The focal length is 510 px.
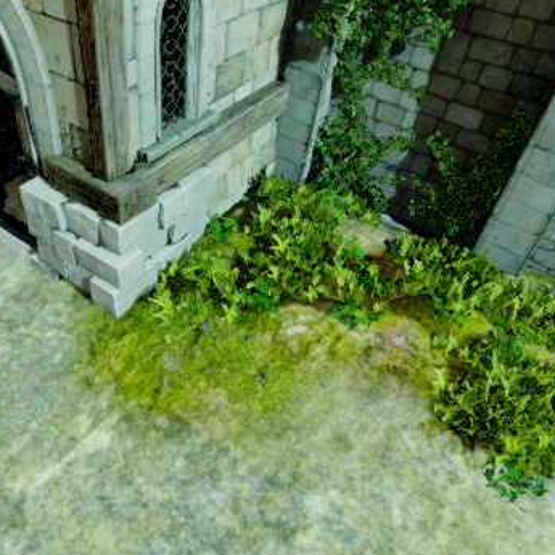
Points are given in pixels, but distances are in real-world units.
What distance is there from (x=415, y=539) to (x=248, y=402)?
2.15 m

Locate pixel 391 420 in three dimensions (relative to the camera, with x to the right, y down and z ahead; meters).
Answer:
(1.26, 1.62, 6.25)

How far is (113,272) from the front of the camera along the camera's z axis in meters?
6.08

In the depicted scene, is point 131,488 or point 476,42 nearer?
point 131,488

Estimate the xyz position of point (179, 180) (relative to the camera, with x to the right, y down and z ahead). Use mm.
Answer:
(-1336, -1299, 6681)

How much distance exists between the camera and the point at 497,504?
5.75 metres

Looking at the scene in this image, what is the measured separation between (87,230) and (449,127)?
554 cm

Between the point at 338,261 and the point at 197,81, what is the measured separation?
10.7ft

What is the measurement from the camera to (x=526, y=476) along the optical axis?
5.87 meters

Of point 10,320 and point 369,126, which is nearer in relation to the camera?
point 10,320

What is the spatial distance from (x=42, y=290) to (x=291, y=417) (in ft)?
12.6

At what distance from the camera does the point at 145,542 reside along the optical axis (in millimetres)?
5021

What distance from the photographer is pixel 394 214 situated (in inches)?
361

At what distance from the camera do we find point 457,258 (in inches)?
318

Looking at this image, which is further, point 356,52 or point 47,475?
point 356,52

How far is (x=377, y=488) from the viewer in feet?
18.9

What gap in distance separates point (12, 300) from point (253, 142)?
4.44 meters

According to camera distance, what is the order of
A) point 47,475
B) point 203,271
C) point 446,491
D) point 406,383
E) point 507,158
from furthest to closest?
point 507,158
point 203,271
point 406,383
point 446,491
point 47,475

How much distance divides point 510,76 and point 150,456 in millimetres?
6749

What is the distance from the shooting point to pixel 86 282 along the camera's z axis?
6.65 m

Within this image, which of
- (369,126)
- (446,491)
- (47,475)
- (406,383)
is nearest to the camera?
(47,475)

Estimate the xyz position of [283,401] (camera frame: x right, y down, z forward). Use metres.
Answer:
(0.03, 1.45, 6.26)

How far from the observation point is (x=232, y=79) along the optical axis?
725 centimetres
